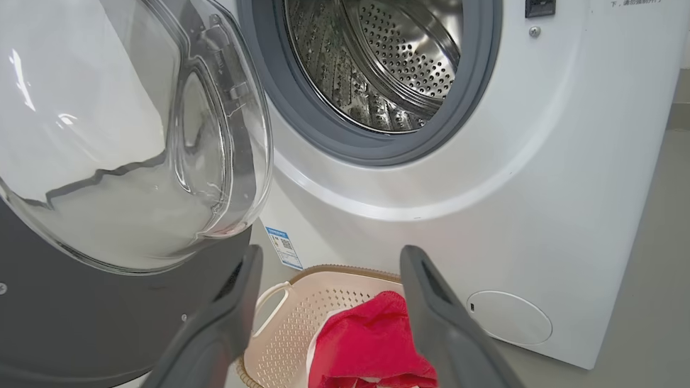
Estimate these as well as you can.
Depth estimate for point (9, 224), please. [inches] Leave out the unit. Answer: 7.8
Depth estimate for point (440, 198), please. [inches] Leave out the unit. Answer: 18.0
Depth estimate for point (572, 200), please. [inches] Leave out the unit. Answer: 13.8
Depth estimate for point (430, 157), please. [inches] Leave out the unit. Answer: 17.2
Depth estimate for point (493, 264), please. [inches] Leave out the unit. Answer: 17.7
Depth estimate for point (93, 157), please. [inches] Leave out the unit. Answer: 9.4
